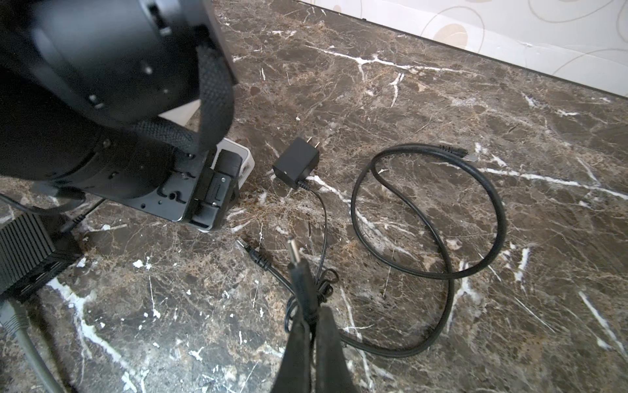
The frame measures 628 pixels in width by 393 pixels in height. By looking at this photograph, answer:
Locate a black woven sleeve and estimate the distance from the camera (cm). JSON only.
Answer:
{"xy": [218, 88], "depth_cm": 9.0}

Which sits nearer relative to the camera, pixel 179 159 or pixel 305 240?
pixel 179 159

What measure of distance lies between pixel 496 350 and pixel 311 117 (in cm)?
31.6

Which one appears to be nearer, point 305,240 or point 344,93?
point 305,240

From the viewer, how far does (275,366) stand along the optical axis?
202mm

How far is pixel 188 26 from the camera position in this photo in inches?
3.02

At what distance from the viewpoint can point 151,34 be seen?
0.244 feet

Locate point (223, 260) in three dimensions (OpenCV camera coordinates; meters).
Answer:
(-0.099, 0.067, 0.240)

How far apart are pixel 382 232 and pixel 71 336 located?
0.328 meters

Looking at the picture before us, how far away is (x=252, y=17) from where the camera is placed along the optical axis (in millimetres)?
411

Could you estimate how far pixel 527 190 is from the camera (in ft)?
0.878

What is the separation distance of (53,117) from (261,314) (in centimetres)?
19.8

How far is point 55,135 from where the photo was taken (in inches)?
3.72

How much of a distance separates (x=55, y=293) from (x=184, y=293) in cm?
13.7

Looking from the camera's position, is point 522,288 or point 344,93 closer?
point 522,288

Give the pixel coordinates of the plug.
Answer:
(298, 269)

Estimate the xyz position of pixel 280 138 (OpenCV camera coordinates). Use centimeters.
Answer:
(-4.6, -7.2, 30.2)

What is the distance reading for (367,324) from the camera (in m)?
0.214

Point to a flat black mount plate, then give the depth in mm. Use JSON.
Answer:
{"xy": [170, 197], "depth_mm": 169}

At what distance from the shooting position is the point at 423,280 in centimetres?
23.0
